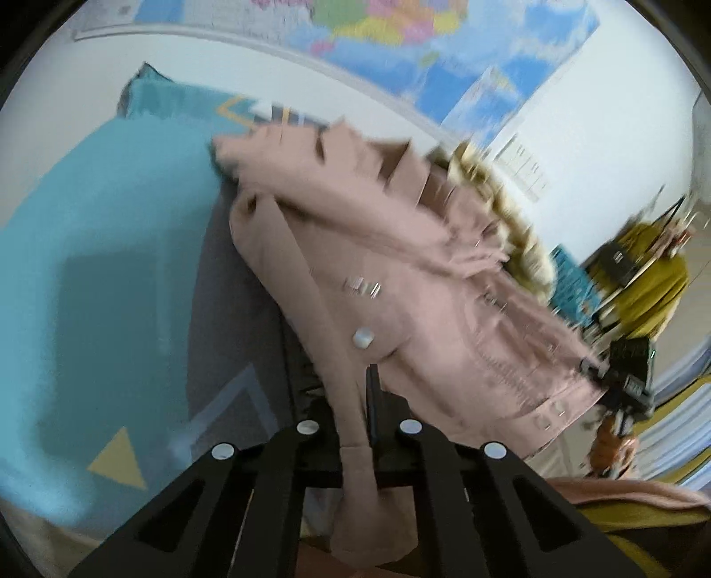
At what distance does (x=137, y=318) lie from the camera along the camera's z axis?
0.131 metres

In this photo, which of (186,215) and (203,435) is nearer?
(203,435)

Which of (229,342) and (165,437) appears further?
(229,342)

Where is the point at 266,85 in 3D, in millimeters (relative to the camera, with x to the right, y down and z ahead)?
(-150, -356, 328)

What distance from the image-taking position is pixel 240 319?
0.175 meters

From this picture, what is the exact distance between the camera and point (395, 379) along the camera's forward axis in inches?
7.66

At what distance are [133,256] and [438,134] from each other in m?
0.552

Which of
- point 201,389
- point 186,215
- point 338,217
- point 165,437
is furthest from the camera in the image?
point 338,217

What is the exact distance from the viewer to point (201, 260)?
181 mm

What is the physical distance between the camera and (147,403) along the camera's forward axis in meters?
0.111

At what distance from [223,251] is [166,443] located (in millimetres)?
148

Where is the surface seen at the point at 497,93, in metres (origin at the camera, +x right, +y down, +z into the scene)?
(0.290, -0.429, 0.386)

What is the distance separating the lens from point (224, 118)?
337 millimetres

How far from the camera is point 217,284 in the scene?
17.8 centimetres

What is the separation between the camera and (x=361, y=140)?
43.3 centimetres

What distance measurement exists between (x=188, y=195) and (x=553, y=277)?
26.15 inches

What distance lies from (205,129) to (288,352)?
0.378m

